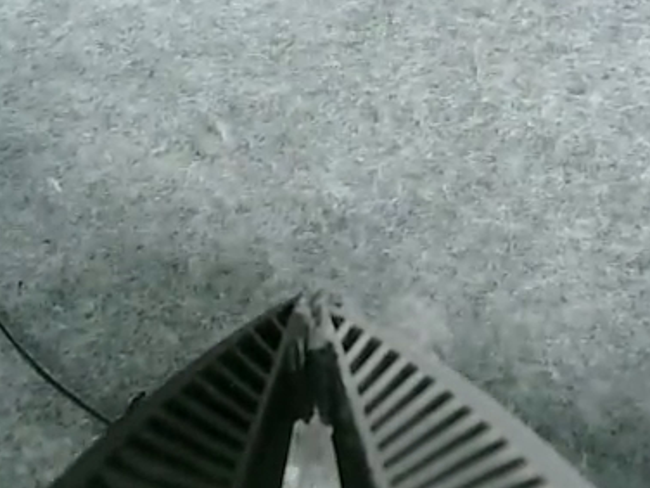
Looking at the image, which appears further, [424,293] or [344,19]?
[344,19]

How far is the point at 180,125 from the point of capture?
10.19 inches

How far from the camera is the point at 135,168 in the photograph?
0.252m

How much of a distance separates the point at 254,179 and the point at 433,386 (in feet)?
0.500

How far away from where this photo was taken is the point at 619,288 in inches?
8.75

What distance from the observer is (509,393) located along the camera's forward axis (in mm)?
210

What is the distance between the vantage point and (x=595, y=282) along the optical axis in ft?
0.733

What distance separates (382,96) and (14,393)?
0.470 feet

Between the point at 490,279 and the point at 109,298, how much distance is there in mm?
111

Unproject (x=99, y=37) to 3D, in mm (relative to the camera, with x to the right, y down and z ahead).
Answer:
(-80, -74, 279)

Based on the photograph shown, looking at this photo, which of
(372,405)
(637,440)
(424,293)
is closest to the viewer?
(372,405)

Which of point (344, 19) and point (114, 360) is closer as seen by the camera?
point (114, 360)

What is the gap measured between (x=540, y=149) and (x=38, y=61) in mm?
175

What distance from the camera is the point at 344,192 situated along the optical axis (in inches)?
9.57

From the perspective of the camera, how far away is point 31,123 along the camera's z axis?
26.2 centimetres

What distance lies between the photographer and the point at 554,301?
0.221 m

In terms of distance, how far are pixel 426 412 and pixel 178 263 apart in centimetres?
14.6

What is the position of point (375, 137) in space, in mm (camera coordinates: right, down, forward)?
(17, -35, 252)

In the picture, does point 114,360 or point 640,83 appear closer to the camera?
point 114,360

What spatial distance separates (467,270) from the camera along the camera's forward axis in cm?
22.8

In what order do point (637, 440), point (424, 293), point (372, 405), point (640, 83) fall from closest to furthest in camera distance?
point (372, 405) < point (637, 440) < point (424, 293) < point (640, 83)

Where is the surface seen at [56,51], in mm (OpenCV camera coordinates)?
(-95, -68, 277)

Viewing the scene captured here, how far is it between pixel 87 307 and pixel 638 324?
15.7 centimetres
